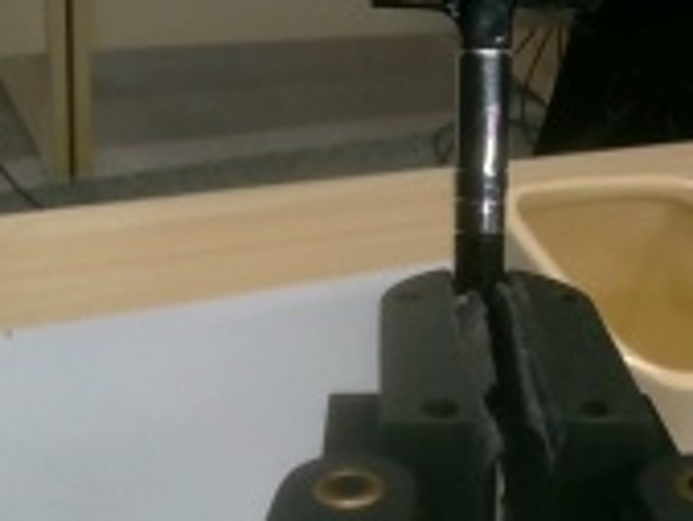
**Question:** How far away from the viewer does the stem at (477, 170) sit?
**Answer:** The distance between the lens and the stem at (477, 170) is 10.5 centimeters.

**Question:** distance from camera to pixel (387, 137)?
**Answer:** The z-distance from the camera to pixel (387, 137) is 191.7 centimeters.

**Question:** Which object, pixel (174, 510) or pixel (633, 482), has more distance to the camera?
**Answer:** Of pixel (174, 510) and pixel (633, 482), the one farther from the camera is pixel (174, 510).

